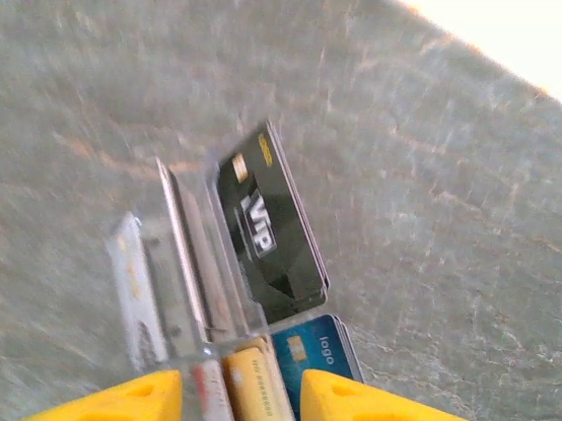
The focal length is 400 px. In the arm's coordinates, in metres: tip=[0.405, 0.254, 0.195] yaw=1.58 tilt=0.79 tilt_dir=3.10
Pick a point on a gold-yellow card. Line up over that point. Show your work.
Gold-yellow card: pixel (263, 416)
Where the gripper would land: (229, 383)
Gap right in the picture ≈ 0.015 m
Gap up in the picture ≈ -0.013 m
Picture right, in the arm's axes = (cos(yaw), sin(yaw)) = (cos(1.58), sin(1.58)) = (-0.009, 1.000)
Picture up, in the arm's axes = (-sin(yaw), cos(yaw)) = (-1.000, -0.009)
Move = gap right * picture right + gap up * picture up = 0.015 * (-0.009, 1.000) + (-0.013) * (-1.000, -0.009) = (0.013, 0.015) m
Target = tip + move = (0.405, 0.254) + (0.013, 0.015) = (0.418, 0.269) m
Distance to move = sqrt(0.013^2 + 0.015^2) = 0.01985 m
Lined up already (within 0.02 m)? 0.01985 < 0.02, so yes
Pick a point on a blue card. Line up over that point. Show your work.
Blue card: pixel (319, 355)
Where the gripper would land: (229, 383)
Gap right in the picture ≈ 0.038 m
Gap up in the picture ≈ 0.012 m
Picture right, in the arm's axes = (cos(yaw), sin(yaw)) = (cos(1.58), sin(1.58)) = (-0.009, 1.000)
Picture up, in the arm's axes = (-sin(yaw), cos(yaw)) = (-1.000, -0.009)
Move = gap right * picture right + gap up * picture up = 0.038 * (-0.009, 1.000) + 0.012 * (-1.000, -0.009) = (-0.012, 0.038) m
Target = tip + move = (0.405, 0.254) + (-0.012, 0.038) = (0.393, 0.292) m
Distance to move = sqrt((-0.012)^2 + 0.038^2) = 0.040 m
Lined up already (within 0.02 m)? 0.040 >= 0.02, so no
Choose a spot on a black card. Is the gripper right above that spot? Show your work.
Black card: pixel (272, 243)
Where the gripper would land: (229, 383)
Gap right in the picture ≈ 0.019 m
Gap up in the picture ≈ 0.063 m
Picture right, in the arm's axes = (cos(yaw), sin(yaw)) = (cos(1.58), sin(1.58)) = (-0.009, 1.000)
Picture up, in the arm's axes = (-sin(yaw), cos(yaw)) = (-1.000, -0.009)
Move = gap right * picture right + gap up * picture up = 0.019 * (-0.009, 1.000) + 0.063 * (-1.000, -0.009) = (-0.063, 0.018) m
Target = tip + move = (0.405, 0.254) + (-0.063, 0.018) = (0.342, 0.272) m
Distance to move = sqrt((-0.063)^2 + 0.018^2) = 0.066 m
Lined up (within 0.02 m)? 0.066 >= 0.02, so no
